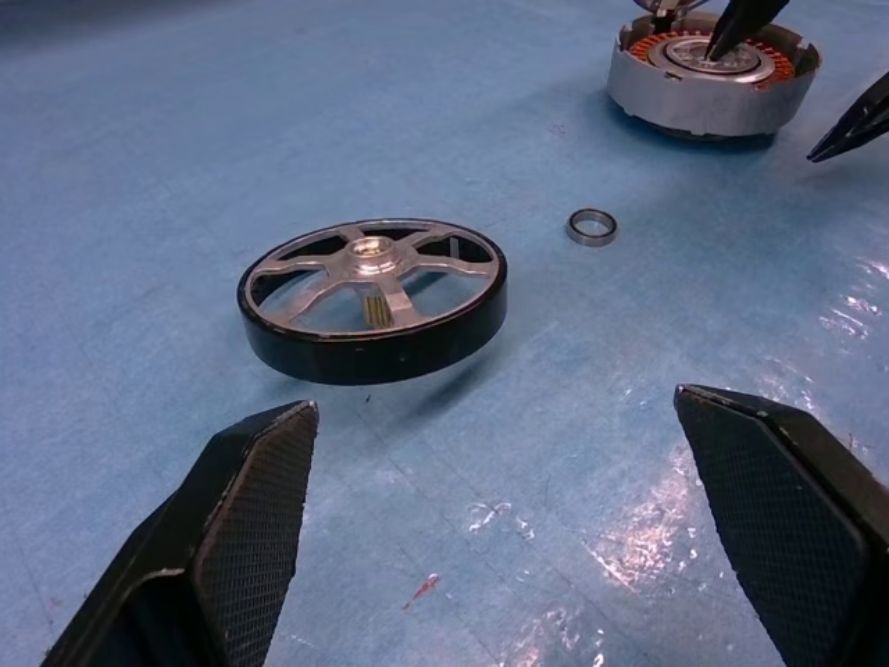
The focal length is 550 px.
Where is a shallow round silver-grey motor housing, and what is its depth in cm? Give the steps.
Pixel: (748, 93)
Edges: (613, 59), (805, 94)
Size in pixels = sqrt((805 - 613)**2 + (94 - 59)**2) = 195 px
True size ~ 9.6 cm
Depth = focal length * true size / size in pixels = 550 * 9.6 / 195 = 27.1 cm
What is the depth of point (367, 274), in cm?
17.1
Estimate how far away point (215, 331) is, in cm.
20.2
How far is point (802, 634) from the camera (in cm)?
6.8
